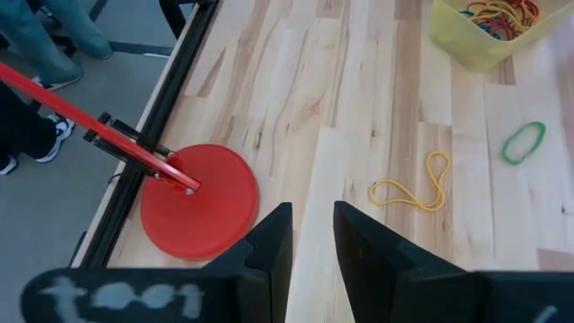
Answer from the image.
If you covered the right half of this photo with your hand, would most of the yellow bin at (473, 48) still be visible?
no

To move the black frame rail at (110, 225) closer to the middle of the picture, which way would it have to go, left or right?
right

